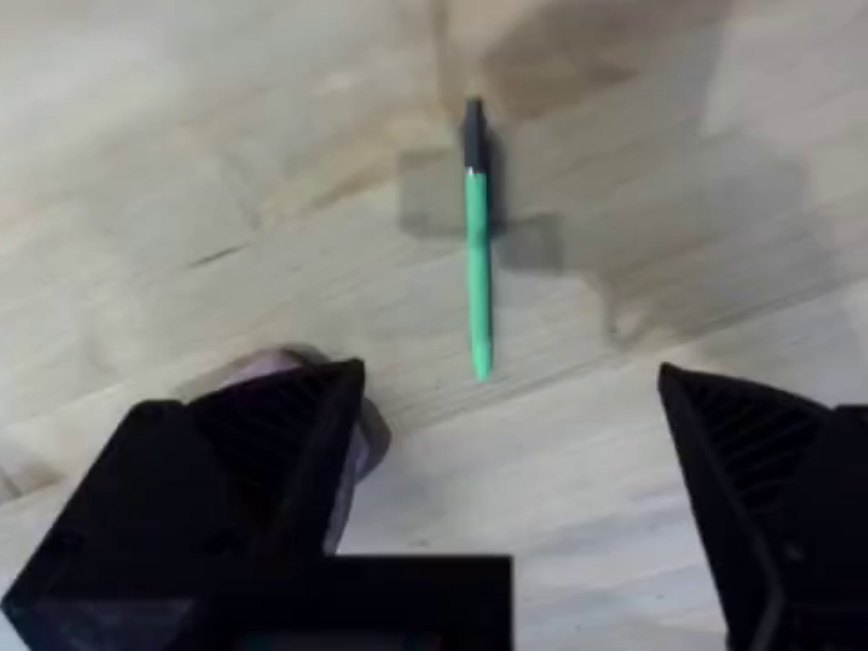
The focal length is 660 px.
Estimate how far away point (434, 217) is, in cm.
33.6
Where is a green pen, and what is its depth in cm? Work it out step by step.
Position in the image: (476, 152)
Endpoints: (474, 98), (480, 380)
Size in the image = √((480 − 474)² + (380 − 98)²) = 282 px
Real size ≈ 14.8 cm
Distance = focal length × real size / size in the image = 660 × 14.8 / 282 = 34.6 cm
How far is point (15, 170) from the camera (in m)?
0.346
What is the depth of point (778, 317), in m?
0.340
